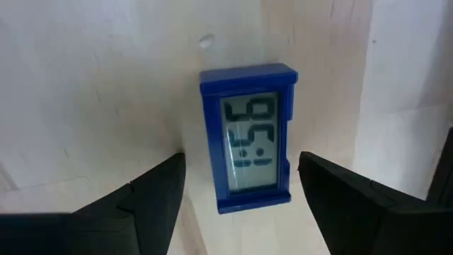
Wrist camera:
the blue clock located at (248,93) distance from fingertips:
3.8 cm
